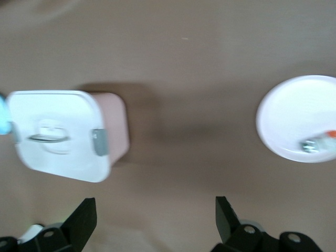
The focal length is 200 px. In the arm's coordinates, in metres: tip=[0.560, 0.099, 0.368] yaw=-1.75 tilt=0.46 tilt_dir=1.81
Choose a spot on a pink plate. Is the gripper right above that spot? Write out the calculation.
Pink plate: pixel (292, 118)
Where the gripper would land: (226, 109)
Gap right in the image ~ 0.140 m
Gap up in the image ~ -0.008 m
Image right, in the arm's axes = (cos(yaw), sin(yaw)) = (cos(-1.75), sin(-1.75)) = (-0.178, -0.984)
Image up, in the arm's axes = (-sin(yaw), cos(yaw)) = (0.984, -0.178)
Move = gap right * image right + gap up * image up = 0.140 * (-0.178, -0.984) + (-0.008) * (0.984, -0.178) = (-0.033, -0.136) m
Goal = tip + move = (0.560, 0.099) + (-0.033, -0.136) = (0.527, -0.037) m
Distance to move = sqrt((-0.033)**2 + (-0.136)**2) = 0.140 m
Lined up (within 0.02 m)? 0.140 >= 0.02, so no
